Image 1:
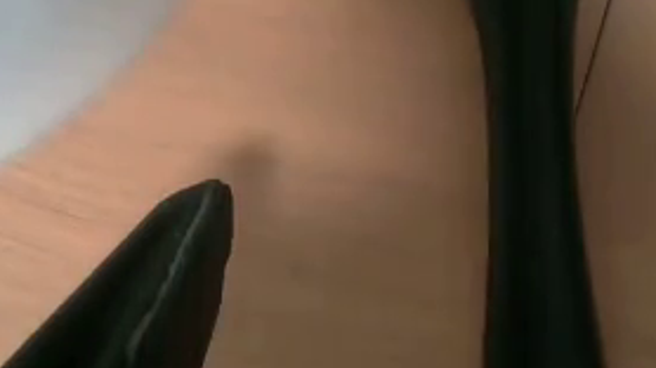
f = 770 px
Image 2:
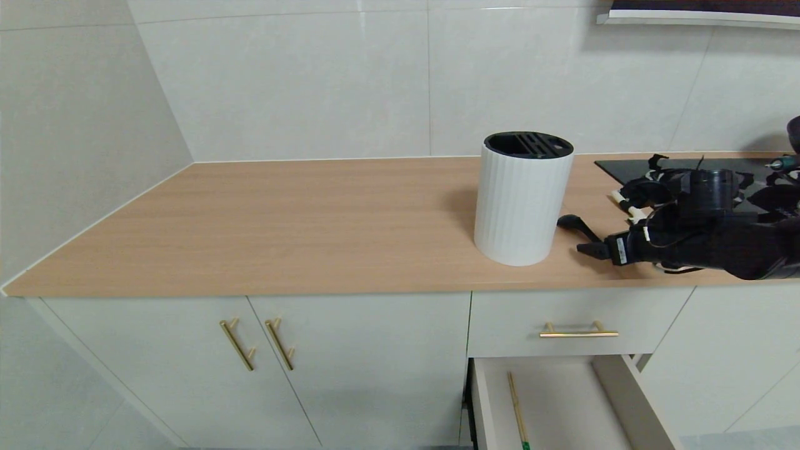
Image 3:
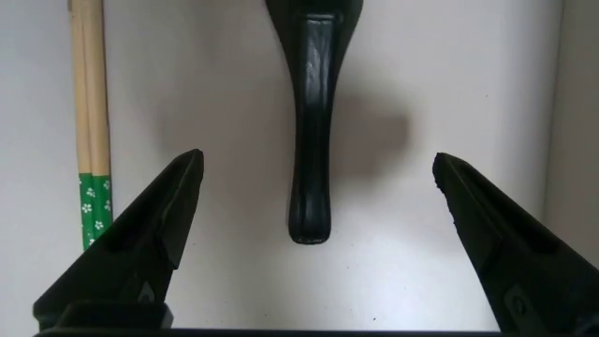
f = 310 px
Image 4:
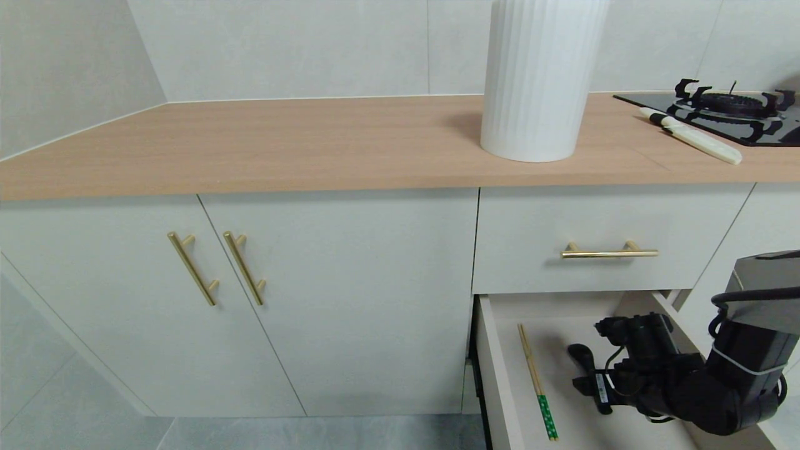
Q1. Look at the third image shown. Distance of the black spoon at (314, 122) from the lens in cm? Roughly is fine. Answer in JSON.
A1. {"result_cm": 13}

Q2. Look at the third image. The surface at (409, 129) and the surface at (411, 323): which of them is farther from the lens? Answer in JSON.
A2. {"result": "surface at (411, 323)"}

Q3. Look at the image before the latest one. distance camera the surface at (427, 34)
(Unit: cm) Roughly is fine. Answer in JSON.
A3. {"result_cm": 14}

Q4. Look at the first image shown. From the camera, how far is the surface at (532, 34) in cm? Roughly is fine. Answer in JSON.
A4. {"result_cm": 14}

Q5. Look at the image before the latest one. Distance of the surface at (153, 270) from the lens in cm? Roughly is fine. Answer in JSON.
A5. {"result_cm": 8}

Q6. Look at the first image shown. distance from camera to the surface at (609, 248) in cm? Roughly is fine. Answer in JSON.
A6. {"result_cm": 14}

